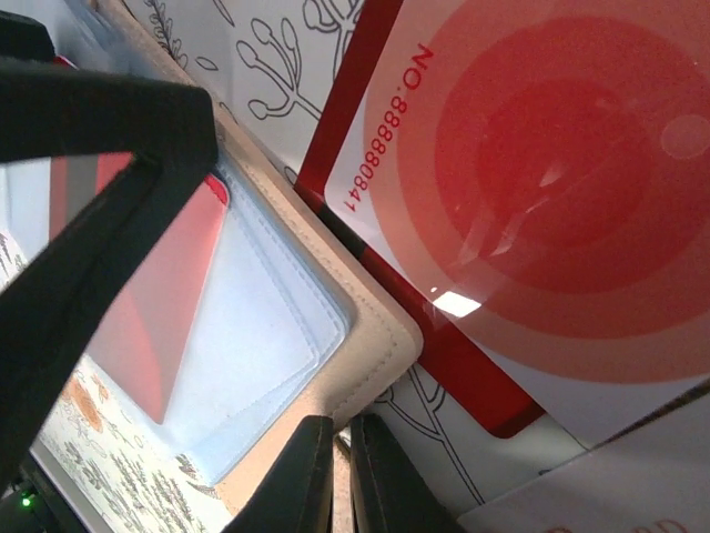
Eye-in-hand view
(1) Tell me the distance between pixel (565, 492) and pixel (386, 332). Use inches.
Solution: My estimate is 1.4 inches.
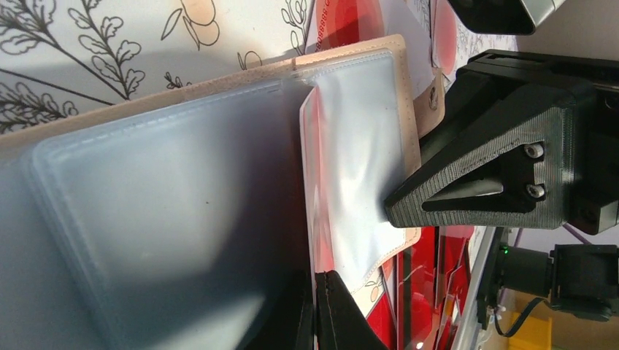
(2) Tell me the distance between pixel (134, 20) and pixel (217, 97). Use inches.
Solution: My estimate is 0.9 inches.
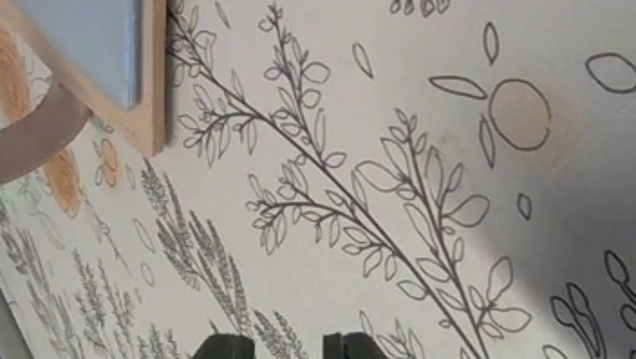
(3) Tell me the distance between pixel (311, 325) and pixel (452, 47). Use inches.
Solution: My estimate is 2.6 inches.
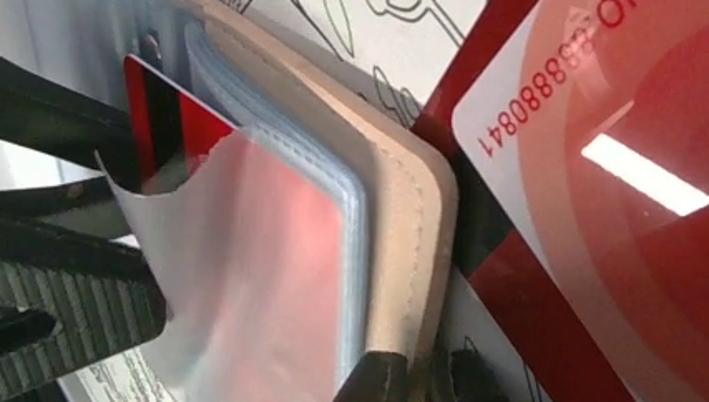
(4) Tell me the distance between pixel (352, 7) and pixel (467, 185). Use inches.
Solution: My estimate is 1.1 inches.
